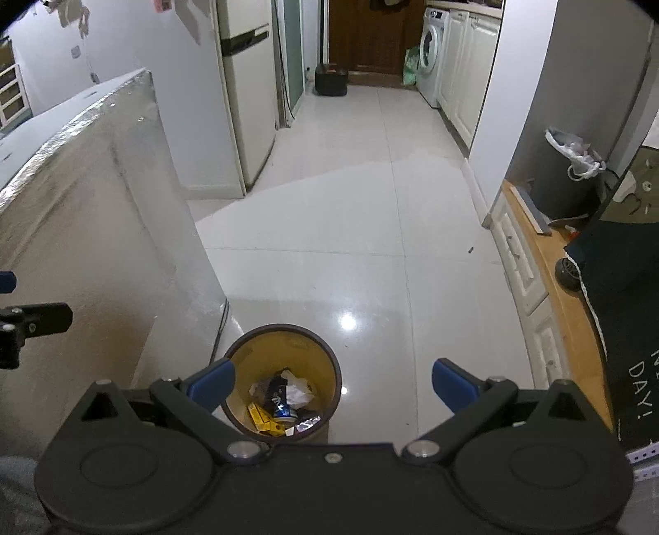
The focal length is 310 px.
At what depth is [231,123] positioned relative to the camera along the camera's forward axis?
1016mm

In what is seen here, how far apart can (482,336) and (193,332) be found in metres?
0.863

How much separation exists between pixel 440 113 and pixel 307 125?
1.037m

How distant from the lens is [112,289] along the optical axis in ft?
1.282

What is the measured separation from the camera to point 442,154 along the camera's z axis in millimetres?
1590

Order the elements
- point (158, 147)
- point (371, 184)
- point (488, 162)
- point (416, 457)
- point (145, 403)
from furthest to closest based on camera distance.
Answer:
point (371, 184), point (488, 162), point (158, 147), point (145, 403), point (416, 457)

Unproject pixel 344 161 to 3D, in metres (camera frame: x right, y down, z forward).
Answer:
(0.037, -0.637, 1.484)

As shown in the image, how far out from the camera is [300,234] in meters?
1.169

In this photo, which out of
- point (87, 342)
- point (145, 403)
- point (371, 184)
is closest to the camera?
point (145, 403)

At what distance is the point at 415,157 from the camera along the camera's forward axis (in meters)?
1.543

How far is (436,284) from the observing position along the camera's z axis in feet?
3.415

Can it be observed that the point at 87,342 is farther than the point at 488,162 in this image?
No

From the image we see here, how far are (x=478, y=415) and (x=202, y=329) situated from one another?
80.7cm

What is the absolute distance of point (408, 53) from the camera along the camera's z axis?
2.125 m

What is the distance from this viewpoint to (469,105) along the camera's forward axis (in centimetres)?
137.5

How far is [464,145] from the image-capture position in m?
1.539

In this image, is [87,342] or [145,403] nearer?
[145,403]

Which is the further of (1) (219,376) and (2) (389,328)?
(2) (389,328)

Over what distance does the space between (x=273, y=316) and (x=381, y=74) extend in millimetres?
2725

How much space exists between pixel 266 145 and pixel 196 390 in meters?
1.597

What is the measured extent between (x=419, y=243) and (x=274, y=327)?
728 millimetres

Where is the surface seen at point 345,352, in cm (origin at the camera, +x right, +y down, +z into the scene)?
(2.4, 19.4, 88.9)

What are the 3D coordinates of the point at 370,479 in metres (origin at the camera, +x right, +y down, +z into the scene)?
(0.006, 0.035, 0.048)
